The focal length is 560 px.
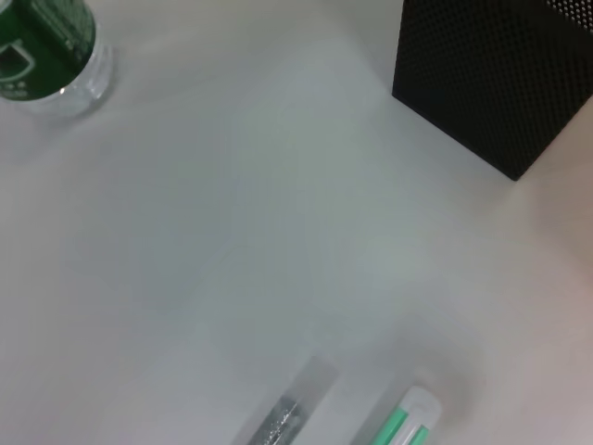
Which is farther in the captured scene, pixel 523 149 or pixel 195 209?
pixel 195 209

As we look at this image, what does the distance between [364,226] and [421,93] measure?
0.063m

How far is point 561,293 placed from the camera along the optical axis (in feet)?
0.779

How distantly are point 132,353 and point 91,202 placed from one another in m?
0.074

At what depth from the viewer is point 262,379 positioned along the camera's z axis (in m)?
0.240

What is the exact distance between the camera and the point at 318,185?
259 mm

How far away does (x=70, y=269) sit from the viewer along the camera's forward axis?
26.0 centimetres

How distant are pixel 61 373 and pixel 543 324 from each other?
207mm

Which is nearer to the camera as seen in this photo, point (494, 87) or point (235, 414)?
point (494, 87)

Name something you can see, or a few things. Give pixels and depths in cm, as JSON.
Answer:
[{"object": "glue stick", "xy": [288, 412], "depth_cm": 23.3}, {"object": "pen holder", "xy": [496, 75], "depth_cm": 19.8}]

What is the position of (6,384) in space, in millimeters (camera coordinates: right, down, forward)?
(-130, 71, 249)

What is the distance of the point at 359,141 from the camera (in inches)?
10.32

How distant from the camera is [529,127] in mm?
210

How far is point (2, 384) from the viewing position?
24.9cm

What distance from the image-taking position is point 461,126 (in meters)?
0.243

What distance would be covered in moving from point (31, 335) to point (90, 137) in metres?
0.096

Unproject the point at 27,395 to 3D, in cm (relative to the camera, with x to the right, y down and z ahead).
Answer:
(-12.0, 7.5, 24.7)
